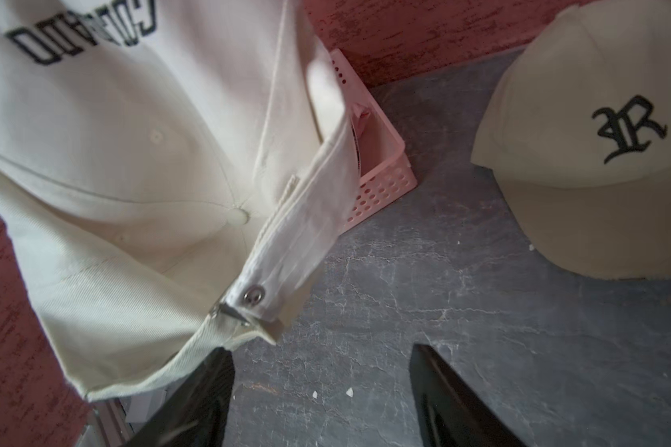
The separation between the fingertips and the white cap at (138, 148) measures 13.9cm.
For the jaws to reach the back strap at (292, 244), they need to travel 1.0cm to the left, 3.1cm up and 2.3cm forward.
